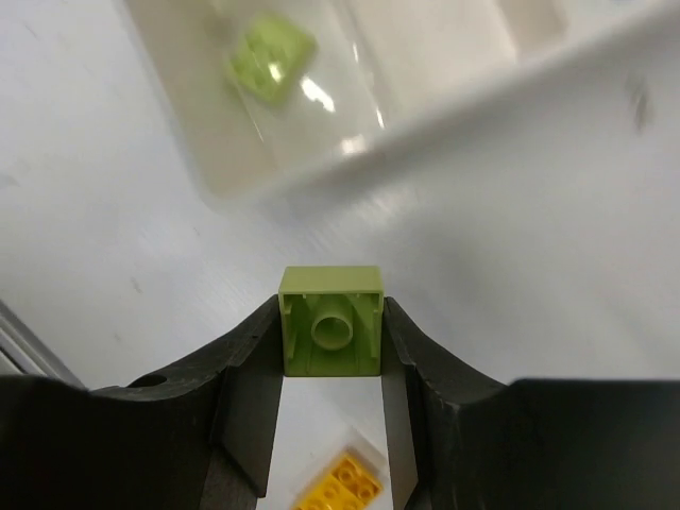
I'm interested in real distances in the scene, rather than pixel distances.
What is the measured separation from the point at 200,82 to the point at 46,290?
184mm

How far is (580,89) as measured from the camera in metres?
0.24

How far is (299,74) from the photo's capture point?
0.25 meters

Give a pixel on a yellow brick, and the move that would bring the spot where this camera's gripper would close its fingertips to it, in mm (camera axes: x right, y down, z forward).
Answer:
(340, 483), offset (0, 125, 108)

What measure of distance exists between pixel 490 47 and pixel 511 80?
0.91 inches

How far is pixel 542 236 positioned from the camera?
0.821 ft

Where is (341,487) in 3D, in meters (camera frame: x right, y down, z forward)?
(-0.005, 0.146, 0.257)

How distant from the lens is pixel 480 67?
24.4 centimetres

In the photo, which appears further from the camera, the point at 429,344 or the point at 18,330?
the point at 18,330

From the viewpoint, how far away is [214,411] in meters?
0.07

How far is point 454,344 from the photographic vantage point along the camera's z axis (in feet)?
0.86

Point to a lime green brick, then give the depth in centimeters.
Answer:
(330, 335), 13.2 centimeters

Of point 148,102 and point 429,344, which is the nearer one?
point 429,344

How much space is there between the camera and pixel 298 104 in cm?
25.8

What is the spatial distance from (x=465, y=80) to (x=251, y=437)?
22.8 cm

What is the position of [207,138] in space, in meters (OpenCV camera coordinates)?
(-0.093, -0.074, 0.271)

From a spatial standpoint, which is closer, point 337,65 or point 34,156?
point 337,65

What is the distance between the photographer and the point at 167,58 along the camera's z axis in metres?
0.27

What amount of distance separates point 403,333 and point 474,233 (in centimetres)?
16.6
